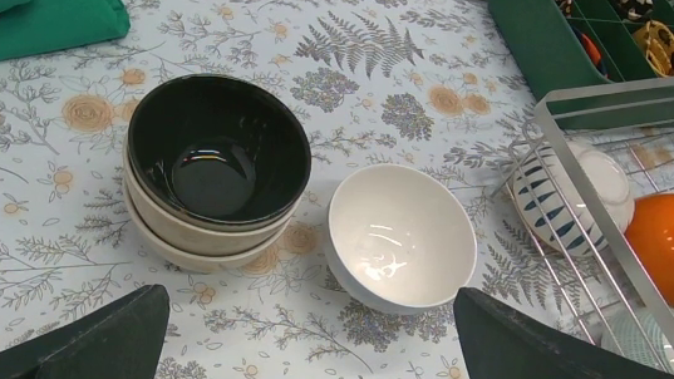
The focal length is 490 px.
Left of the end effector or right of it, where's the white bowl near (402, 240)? right
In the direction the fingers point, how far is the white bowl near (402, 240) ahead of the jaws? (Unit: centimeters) 17.4 cm
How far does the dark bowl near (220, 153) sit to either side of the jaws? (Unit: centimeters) left: 6.6 cm
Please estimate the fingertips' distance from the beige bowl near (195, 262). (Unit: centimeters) 18.3 cm
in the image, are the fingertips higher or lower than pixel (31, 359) higher
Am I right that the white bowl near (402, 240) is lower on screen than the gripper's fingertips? no
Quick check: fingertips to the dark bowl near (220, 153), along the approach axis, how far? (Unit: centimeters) 18.4 cm
